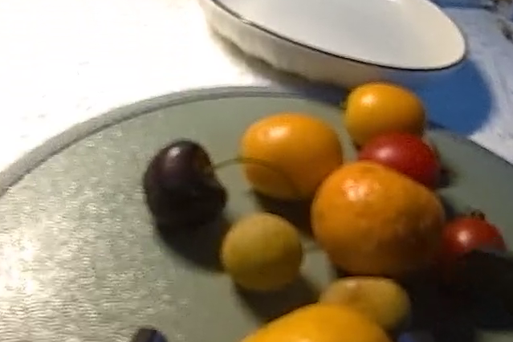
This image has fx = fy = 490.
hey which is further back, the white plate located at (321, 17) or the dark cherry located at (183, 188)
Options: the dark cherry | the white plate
the white plate
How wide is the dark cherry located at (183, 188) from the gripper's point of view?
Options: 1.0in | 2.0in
1.0in
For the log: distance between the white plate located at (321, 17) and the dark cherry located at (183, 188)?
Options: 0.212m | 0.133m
0.212m
